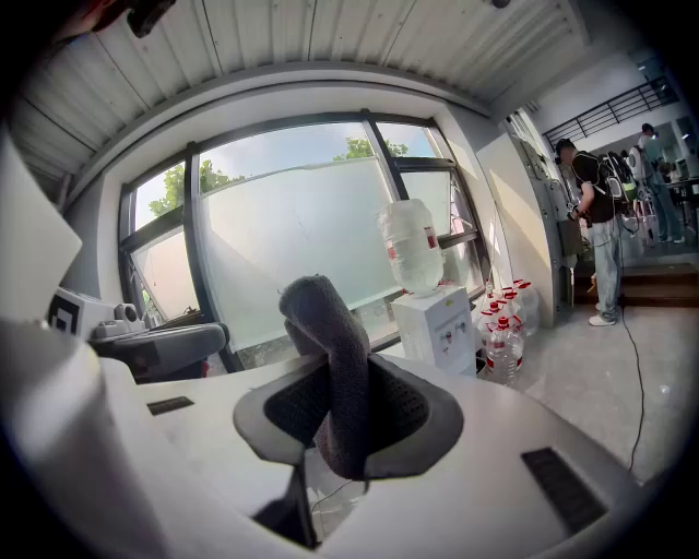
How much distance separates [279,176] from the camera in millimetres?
1178

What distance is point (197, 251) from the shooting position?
0.989m

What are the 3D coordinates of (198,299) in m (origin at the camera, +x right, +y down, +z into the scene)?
(-1.168, 0.182, 0.999)

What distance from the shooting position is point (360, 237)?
1341 millimetres

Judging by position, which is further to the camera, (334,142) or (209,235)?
(334,142)

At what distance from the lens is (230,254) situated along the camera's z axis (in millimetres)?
1098

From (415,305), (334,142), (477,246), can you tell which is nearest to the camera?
(415,305)

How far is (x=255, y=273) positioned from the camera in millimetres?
1141

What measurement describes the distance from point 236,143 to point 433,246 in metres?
1.811

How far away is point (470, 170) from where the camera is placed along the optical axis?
1.377 meters

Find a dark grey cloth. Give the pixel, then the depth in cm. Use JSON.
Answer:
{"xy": [348, 380], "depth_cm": 9.1}

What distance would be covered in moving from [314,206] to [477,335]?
165.2cm

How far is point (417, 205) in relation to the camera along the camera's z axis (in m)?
0.715

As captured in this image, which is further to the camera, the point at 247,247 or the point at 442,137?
the point at 442,137

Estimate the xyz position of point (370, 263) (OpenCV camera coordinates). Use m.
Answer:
(0.170, -0.103, 1.361)

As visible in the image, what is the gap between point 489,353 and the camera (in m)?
0.917

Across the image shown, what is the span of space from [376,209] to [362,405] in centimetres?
146.8

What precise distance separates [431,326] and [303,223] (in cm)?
111.4
